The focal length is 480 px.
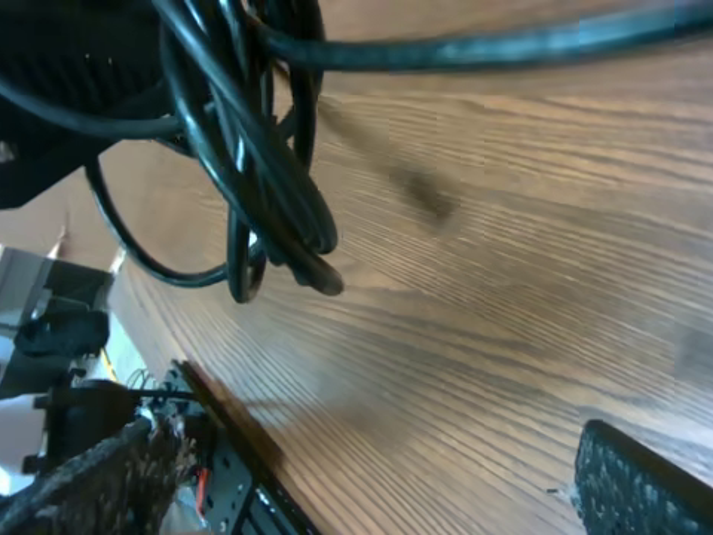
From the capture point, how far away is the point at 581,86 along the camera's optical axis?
31.1 cm

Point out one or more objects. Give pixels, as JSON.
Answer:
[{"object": "cables", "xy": [263, 193]}]

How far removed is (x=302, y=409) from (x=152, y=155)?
670mm

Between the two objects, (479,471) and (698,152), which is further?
(479,471)

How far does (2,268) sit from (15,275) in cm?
8.6

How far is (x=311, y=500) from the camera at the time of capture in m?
0.39

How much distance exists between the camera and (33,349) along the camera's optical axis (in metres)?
3.17

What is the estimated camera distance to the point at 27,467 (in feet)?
1.18

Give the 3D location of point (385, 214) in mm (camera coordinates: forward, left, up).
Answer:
(418, -26, 46)

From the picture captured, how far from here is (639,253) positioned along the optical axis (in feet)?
0.84

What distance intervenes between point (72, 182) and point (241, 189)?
0.87 metres

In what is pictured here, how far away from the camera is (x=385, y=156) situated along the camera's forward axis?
44.0 cm

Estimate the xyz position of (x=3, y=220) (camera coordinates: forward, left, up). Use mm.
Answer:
(803, 566, 75)

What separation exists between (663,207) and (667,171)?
0.069 feet

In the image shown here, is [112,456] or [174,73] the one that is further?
[174,73]

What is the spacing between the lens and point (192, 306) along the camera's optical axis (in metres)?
0.65

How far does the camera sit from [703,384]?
22.0 centimetres
